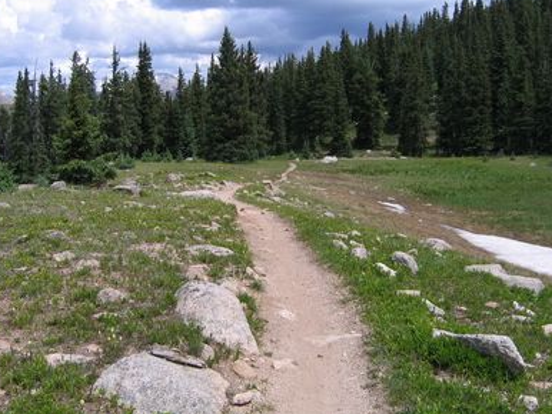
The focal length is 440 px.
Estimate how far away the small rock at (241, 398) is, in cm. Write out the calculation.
Edge pixels: (230, 401), (253, 396)
Actual span ≈ 34.3 cm
Span in the image = sqrt((253 - 230)^2 + (401 - 396)^2) = 24 px
Depth = focal length * actual span / span in the image = 440 * 34.3 / 24 = 628.8 cm
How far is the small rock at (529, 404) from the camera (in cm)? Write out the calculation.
Edge pixels: (518, 400), (538, 400)
Actual span ≈ 28.5 cm
Span in the image = 538 - 518 = 20 px
Depth = focal length * actual span / span in the image = 440 * 28.5 / 20 = 627.0 cm
